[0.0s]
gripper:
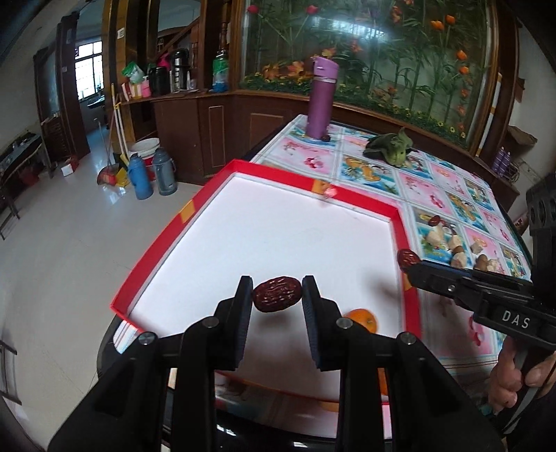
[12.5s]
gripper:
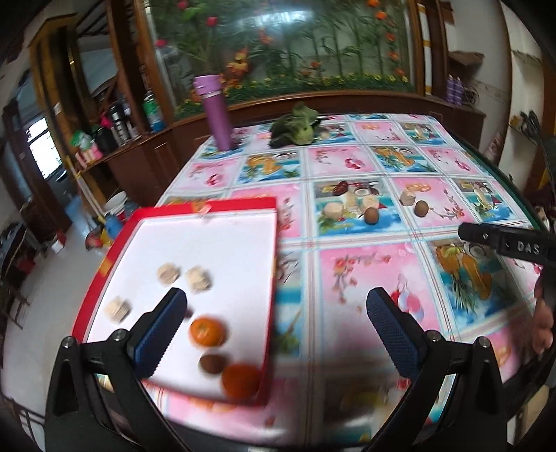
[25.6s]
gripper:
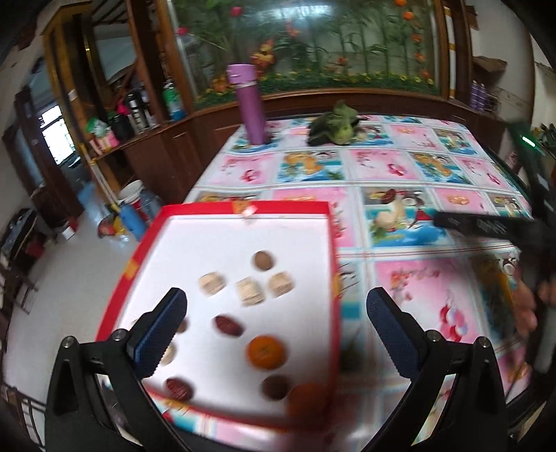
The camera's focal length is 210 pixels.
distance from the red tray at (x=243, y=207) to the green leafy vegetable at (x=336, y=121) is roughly 276 mm
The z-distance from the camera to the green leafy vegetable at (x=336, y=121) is 386 mm.
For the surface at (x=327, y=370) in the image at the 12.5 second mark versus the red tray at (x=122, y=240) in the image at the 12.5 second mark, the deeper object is the red tray at (x=122, y=240) in the image at the 12.5 second mark.
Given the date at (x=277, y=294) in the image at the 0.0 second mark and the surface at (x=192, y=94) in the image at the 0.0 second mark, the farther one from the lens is the surface at (x=192, y=94) in the image at the 0.0 second mark.
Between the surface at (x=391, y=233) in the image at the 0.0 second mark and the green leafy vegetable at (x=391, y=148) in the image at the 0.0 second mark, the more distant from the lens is the green leafy vegetable at (x=391, y=148) in the image at the 0.0 second mark.
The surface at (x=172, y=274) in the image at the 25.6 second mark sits 243 mm from the camera.
